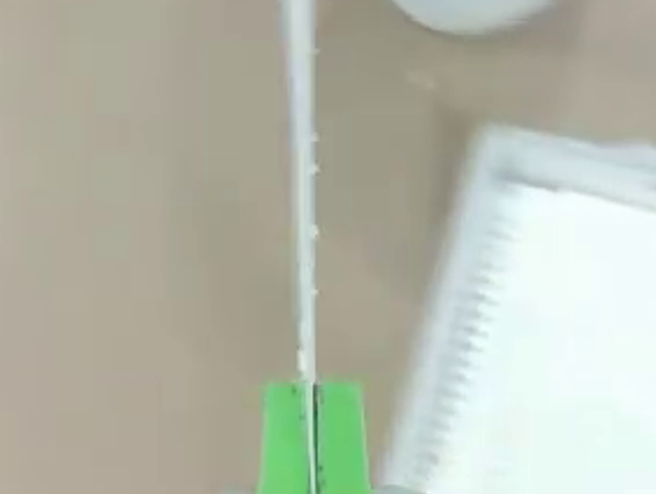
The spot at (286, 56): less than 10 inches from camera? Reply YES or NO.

NO

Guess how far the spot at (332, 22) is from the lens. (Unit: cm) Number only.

46.5

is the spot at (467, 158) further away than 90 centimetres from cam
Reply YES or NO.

NO

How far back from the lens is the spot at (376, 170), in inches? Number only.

17.7

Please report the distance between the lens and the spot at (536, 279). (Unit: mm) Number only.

409

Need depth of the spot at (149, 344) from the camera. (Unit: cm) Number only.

47.0

